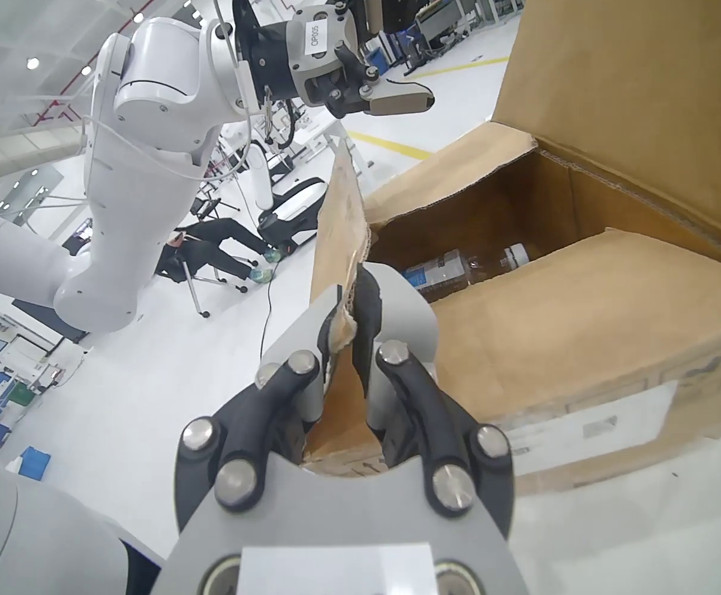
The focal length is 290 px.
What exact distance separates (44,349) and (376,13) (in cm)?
674.9

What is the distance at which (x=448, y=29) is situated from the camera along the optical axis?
13.865ft

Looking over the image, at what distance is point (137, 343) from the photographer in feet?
9.844

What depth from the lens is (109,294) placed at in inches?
12.76

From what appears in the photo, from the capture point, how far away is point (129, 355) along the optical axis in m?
2.915

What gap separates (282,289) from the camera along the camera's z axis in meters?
2.076

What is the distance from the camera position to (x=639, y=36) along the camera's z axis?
0.170 metres

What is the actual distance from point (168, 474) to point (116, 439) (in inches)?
36.85

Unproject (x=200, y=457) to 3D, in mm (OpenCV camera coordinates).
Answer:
(-37, 37, 64)

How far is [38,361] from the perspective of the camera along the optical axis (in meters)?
4.239

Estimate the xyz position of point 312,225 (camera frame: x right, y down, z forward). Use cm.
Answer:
(-39.4, -55.3, 223.3)

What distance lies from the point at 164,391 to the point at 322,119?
2320mm

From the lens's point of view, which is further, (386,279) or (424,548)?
(386,279)

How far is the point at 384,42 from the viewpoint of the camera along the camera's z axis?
202.60 inches

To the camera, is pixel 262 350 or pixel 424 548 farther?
pixel 262 350

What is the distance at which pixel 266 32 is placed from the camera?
211mm

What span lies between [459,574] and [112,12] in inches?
334.95

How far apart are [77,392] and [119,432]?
5.785ft

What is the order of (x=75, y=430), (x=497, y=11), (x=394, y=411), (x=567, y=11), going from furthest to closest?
(x=497, y=11) → (x=75, y=430) → (x=567, y=11) → (x=394, y=411)

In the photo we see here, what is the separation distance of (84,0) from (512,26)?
6.850 m

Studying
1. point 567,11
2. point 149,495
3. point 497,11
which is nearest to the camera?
point 567,11

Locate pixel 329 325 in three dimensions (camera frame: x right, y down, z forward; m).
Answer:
(-0.012, 0.010, 0.105)

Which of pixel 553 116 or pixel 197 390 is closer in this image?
pixel 553 116
